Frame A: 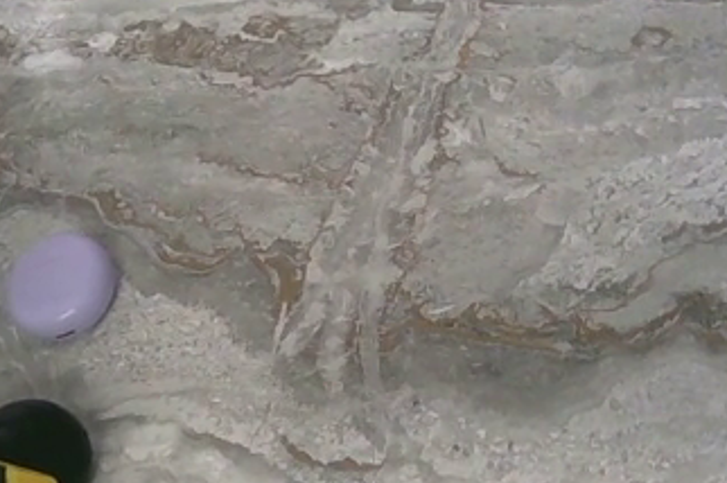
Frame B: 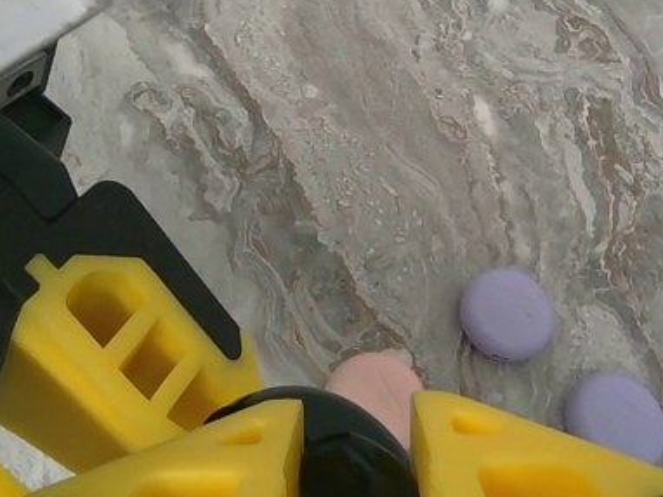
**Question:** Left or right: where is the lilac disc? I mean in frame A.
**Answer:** left

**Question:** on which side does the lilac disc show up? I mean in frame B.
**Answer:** right

